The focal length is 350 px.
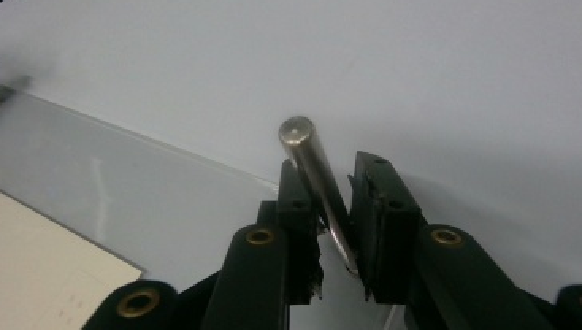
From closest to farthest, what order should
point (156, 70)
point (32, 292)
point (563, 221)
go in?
point (563, 221)
point (32, 292)
point (156, 70)

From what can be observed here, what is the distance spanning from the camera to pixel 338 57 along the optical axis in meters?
0.169

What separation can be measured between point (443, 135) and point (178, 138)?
0.405ft

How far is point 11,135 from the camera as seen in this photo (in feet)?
0.783

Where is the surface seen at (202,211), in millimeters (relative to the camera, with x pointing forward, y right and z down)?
(144, -37, 19)

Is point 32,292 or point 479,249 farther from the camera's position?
point 32,292

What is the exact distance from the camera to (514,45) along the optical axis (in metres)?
0.137

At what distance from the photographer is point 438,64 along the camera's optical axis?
145mm

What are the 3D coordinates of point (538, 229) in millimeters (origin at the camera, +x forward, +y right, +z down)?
(98, 72, 19)

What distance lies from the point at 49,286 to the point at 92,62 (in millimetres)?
175

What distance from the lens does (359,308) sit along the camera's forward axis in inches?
4.04

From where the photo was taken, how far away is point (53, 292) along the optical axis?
147mm

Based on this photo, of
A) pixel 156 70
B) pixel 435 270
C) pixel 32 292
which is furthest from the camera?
pixel 156 70

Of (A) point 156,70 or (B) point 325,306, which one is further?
(A) point 156,70

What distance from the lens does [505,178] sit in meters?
0.109

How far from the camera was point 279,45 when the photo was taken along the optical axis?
7.51 inches

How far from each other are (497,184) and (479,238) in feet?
0.065

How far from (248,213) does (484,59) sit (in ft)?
0.374

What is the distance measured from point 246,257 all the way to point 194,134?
119 millimetres

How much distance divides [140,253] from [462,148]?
13.1cm

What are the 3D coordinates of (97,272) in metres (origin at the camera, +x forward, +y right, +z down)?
(0.144, -0.080, 0.045)

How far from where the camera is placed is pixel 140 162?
0.175 m

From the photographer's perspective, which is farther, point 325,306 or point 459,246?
point 325,306
